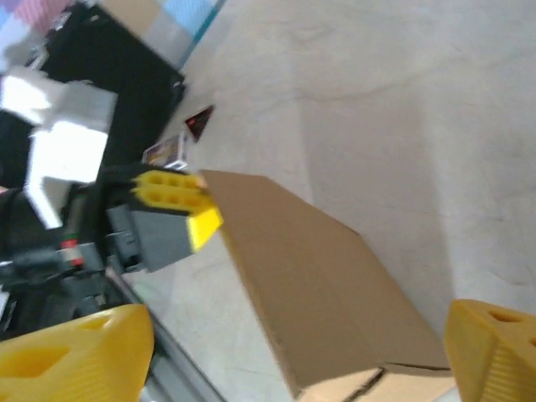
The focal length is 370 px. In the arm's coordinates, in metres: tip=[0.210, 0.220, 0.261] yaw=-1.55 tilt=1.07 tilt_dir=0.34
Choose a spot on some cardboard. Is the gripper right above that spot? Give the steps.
Cardboard: pixel (353, 344)
Where the gripper would land: (435, 363)
Error right in the image ≈ -0.020 m
Error up in the image ≈ 0.004 m
Image right, in the arm's axes = (cos(yaw), sin(yaw)) = (cos(-1.55), sin(-1.55)) = (0.021, -1.000)
Image up, in the arm's axes = (-sin(yaw), cos(yaw)) = (1.000, 0.021)
Move = error right × image right + error up × image up = -0.020 × (0.021, -1.000) + 0.004 × (1.000, 0.021) = (0.004, 0.020) m
New position = tip + move = (0.210, 0.220) + (0.004, 0.020) = (0.214, 0.240) m
Distance to move = √(0.004² + 0.020²) = 0.02040 m
Lined up (within 0.02 m)? 0.02040 ≥ 0.02, so no
